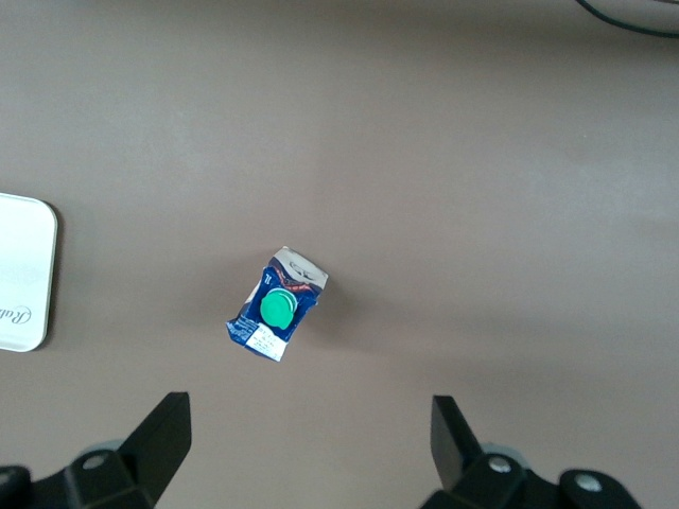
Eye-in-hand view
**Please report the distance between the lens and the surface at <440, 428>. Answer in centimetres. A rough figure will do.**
13 centimetres

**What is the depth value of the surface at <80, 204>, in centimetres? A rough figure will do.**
57 centimetres

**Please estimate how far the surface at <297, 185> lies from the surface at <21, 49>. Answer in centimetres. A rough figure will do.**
41 centimetres

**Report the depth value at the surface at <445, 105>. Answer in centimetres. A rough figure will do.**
54 centimetres

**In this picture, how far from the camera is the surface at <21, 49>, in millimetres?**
545 millimetres

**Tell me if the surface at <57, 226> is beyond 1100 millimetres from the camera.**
no

